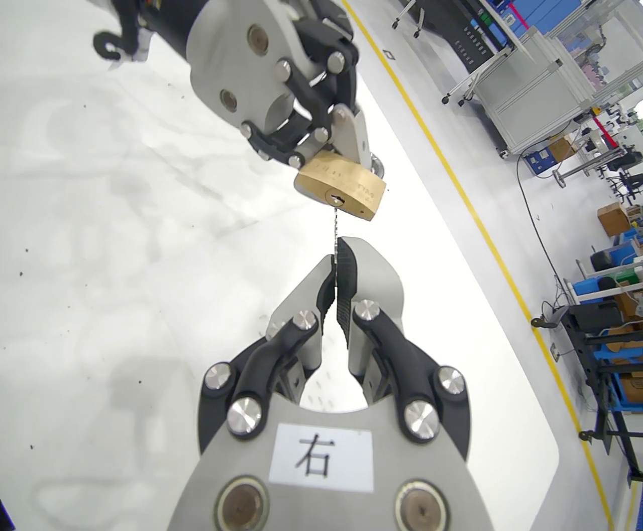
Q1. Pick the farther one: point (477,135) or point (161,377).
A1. point (477,135)

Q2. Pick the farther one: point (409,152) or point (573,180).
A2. point (573,180)

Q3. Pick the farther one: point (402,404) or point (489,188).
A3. point (489,188)

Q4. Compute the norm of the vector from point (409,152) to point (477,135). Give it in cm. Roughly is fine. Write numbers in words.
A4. one hundred twenty-three centimetres

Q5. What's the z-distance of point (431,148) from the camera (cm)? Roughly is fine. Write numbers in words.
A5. one hundred ninety-two centimetres

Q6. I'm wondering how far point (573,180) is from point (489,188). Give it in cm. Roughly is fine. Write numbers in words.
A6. two hundred seventy-two centimetres

